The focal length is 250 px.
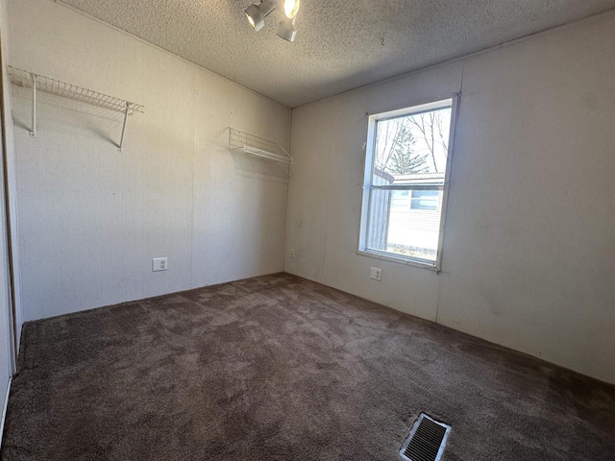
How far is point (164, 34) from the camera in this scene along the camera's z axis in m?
2.08

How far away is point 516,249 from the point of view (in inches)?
75.0

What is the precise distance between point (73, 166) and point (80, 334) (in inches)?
49.7

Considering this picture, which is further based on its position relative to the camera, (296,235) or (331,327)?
(296,235)

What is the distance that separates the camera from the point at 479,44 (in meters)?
1.95

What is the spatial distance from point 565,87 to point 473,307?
1702mm

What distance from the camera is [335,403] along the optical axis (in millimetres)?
1285

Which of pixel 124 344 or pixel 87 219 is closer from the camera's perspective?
pixel 124 344

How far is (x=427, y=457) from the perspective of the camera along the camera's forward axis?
104cm

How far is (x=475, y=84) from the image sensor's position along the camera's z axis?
2.06 metres

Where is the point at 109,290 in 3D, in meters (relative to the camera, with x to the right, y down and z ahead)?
(-1.73, 0.52, 2.20)

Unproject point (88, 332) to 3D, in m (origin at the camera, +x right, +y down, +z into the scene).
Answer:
(-1.54, 0.72, 1.77)

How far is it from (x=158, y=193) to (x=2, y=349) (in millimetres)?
1591

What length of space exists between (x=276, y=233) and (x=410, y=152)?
1984 mm

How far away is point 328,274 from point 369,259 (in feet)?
2.05

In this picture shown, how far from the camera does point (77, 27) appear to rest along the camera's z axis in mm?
1877

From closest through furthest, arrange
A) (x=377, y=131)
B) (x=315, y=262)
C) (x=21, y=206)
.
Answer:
1. (x=21, y=206)
2. (x=377, y=131)
3. (x=315, y=262)

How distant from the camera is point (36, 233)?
183 cm

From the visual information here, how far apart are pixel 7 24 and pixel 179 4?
1091mm

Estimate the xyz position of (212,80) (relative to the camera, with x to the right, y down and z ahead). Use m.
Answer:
(-1.01, -1.60, 2.67)

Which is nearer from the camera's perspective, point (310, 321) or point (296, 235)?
point (310, 321)

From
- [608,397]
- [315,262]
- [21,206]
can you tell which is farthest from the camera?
[315,262]

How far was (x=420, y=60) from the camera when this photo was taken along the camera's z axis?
220 cm
